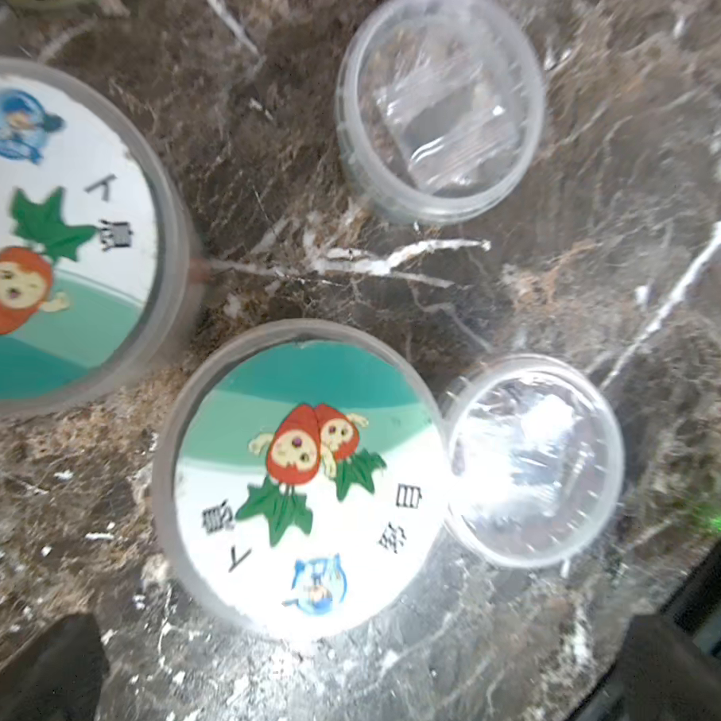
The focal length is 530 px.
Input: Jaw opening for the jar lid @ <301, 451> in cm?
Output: 8.1 centimeters
